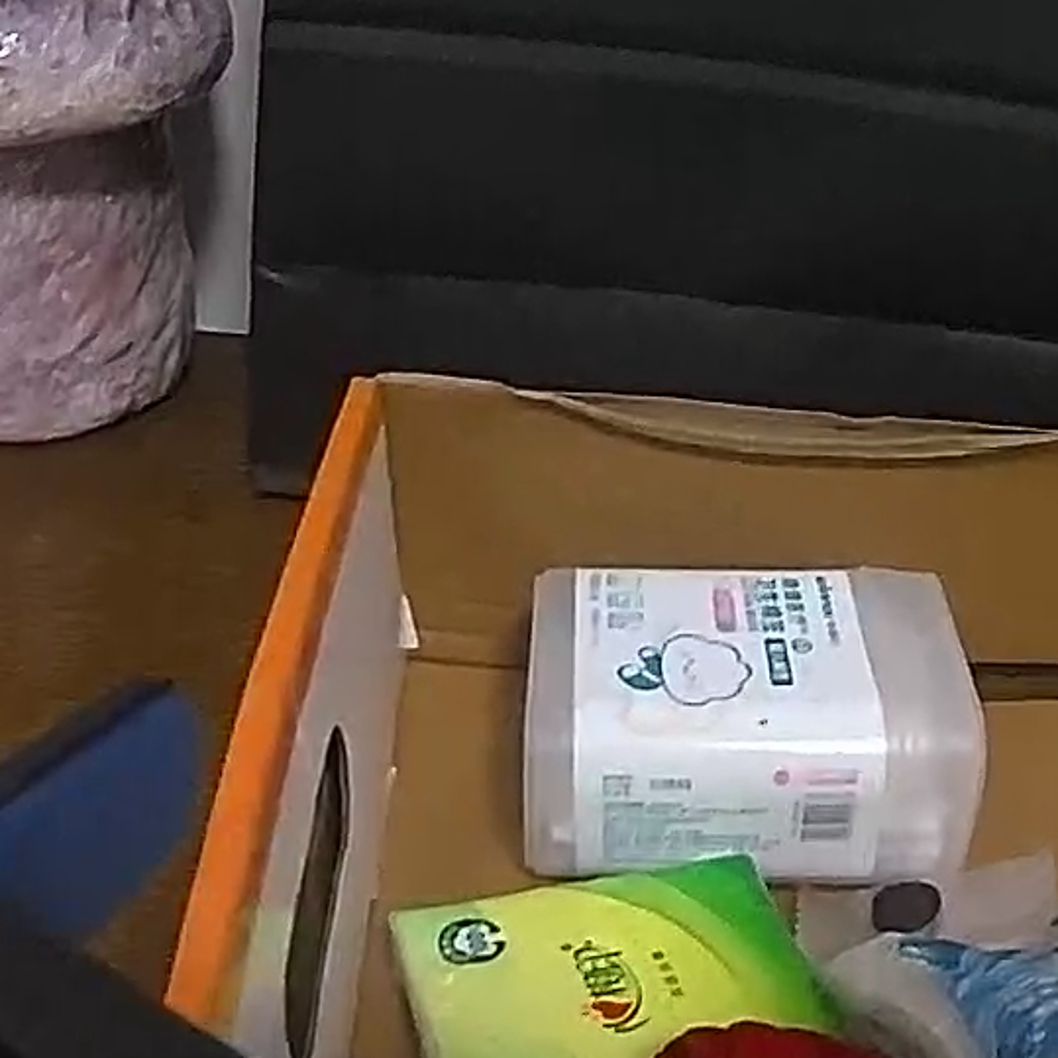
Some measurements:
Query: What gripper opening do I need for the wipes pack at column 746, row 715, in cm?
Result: 8.3
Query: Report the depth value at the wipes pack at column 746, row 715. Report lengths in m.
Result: 0.253
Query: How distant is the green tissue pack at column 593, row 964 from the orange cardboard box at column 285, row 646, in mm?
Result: 72
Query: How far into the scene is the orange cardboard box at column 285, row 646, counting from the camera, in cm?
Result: 21.2
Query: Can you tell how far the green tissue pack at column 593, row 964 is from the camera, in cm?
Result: 22.3
